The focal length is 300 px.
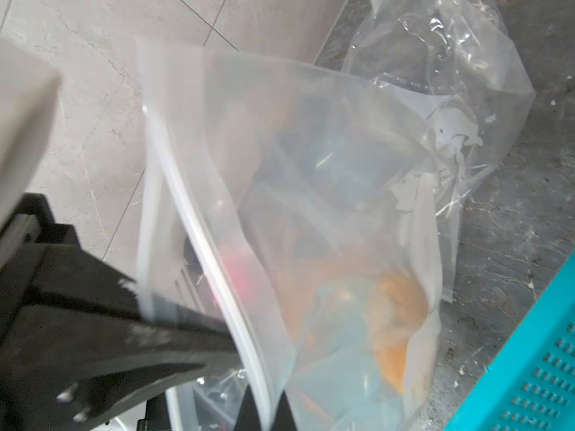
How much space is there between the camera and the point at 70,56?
1.512ft

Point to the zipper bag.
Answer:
(321,164)

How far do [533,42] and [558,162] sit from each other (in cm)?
13.1

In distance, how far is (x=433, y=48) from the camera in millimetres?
374

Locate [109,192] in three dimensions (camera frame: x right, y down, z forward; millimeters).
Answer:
(-342, -41, 563)

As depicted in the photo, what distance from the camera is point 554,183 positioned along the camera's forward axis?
0.932 ft

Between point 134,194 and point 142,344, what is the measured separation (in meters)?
0.557

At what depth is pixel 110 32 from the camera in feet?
1.564

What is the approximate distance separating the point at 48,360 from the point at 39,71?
76 millimetres

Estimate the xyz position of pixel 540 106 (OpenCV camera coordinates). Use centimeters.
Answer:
(24.4, -9.8, 31.0)

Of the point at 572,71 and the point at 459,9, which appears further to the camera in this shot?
the point at 459,9

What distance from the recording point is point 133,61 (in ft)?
1.661

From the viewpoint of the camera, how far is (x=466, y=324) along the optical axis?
297 mm

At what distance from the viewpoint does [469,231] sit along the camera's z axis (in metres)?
0.319

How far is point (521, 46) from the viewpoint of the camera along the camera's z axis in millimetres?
341

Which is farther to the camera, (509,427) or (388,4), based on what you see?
(388,4)

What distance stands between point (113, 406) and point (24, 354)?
4.4cm

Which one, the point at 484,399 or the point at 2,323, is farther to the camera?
the point at 484,399
